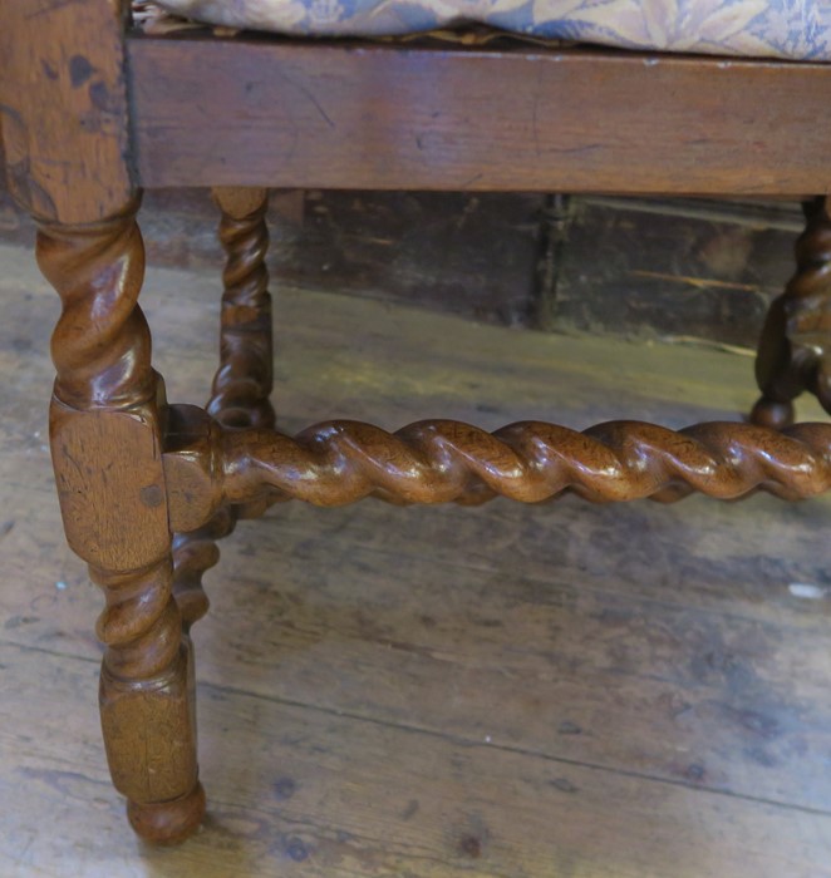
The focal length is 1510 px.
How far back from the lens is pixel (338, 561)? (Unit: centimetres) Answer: Its depth is about 119.4 centimetres.
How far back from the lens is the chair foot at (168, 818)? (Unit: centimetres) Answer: Its depth is about 92.2 centimetres.
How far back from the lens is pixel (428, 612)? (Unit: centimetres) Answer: Its depth is about 114.4 centimetres.
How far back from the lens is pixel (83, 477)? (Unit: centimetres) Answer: Its depth is about 82.7 centimetres.
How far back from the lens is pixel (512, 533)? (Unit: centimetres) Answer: Its depth is about 125.0 centimetres.
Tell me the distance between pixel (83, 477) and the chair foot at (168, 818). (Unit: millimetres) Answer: Looks like 234 millimetres.
